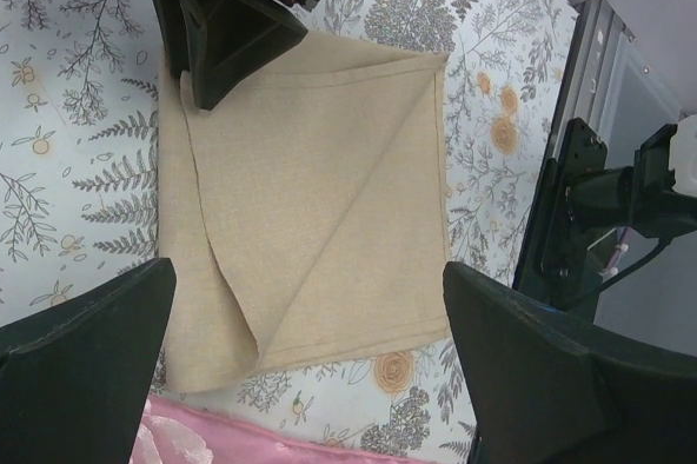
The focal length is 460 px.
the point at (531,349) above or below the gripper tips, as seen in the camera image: below
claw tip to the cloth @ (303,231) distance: 0.18 metres
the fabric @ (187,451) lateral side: left
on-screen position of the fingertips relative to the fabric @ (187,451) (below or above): above
